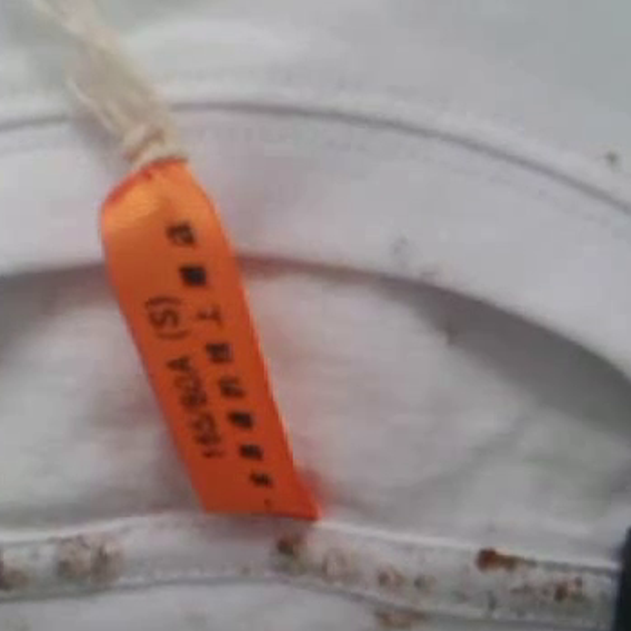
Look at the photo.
- what move, relative to the hand itself, reaches the small orange neck tag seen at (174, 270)
Reply in plain English.
- The fingertips will meet the small orange neck tag after a gripper-frame move of 0.01 m to the left, 0.05 m up and 0.00 m back.
